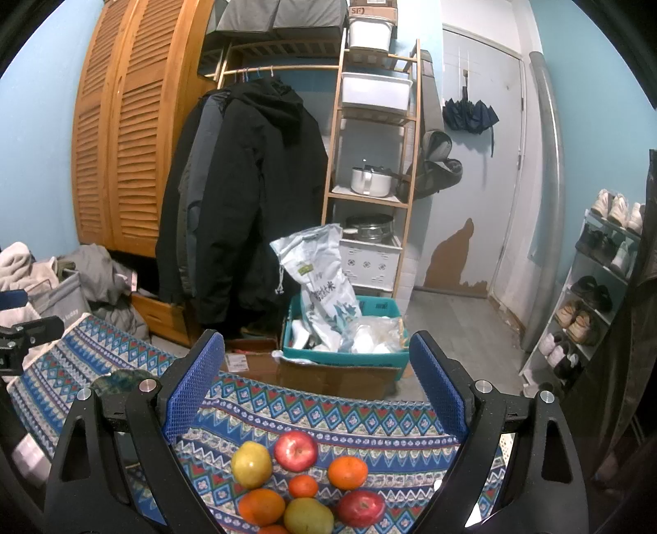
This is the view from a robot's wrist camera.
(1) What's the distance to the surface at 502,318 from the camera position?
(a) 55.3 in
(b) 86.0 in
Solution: a
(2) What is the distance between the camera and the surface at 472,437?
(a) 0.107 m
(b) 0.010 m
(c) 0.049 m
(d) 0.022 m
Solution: c
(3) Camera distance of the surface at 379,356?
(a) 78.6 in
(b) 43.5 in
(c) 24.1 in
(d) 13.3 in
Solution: c
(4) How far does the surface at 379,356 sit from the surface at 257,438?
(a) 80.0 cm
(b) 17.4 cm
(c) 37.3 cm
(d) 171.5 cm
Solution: c
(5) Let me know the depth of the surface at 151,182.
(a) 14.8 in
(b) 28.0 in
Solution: b
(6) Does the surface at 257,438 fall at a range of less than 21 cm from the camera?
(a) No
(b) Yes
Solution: a
